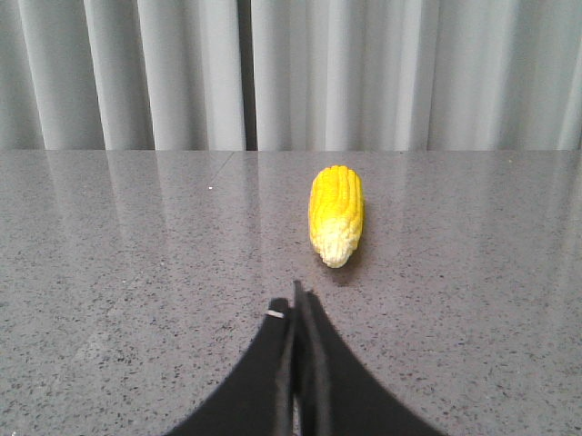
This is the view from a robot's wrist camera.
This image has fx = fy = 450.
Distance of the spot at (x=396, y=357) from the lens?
25.6 cm
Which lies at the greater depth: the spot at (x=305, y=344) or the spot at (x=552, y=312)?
the spot at (x=552, y=312)
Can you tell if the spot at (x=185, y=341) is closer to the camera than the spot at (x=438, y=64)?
yes
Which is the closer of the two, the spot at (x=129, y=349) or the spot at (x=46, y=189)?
the spot at (x=129, y=349)
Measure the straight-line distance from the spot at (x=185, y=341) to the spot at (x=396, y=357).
12.5 cm
